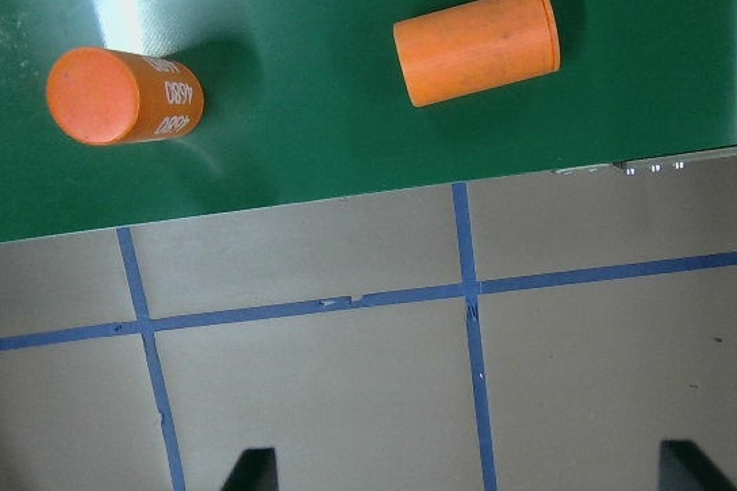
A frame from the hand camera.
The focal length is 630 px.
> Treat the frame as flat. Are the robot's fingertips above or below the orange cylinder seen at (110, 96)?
The robot's fingertips appear below the orange cylinder seen at (110, 96) in the frame.
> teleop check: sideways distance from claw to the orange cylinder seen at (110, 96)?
Something like 156 millimetres to the left.
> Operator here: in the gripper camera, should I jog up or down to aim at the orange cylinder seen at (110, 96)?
Direction: up.
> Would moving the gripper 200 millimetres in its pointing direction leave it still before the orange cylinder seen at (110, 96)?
No.
